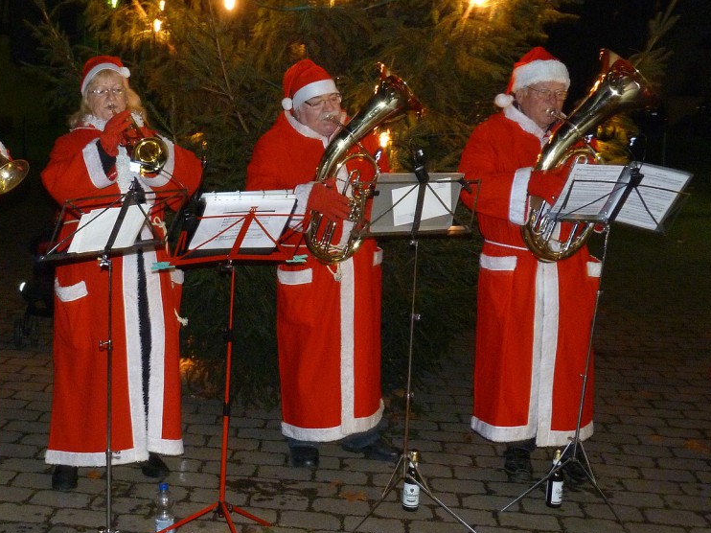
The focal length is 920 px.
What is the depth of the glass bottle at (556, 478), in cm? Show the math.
Opposite edges: (557, 449), (554, 508)
Real span ≈ 29.6 cm
Span in pixels = √((557 − 554)² + (508 − 449)²) = 59 px
Distance from the camera = focal length × real span / span in pixels = 920 × 29.6 / 59 = 461.6 cm
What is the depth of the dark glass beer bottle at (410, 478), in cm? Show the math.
Opposite edges: (414, 451), (409, 511)
Real span ≈ 29.8 cm
Span in pixels = √((414 − 409)² + (511 − 451)²) = 60 px
Distance from the camera = focal length × real span / span in pixels = 920 × 29.8 / 60 = 456.9 cm
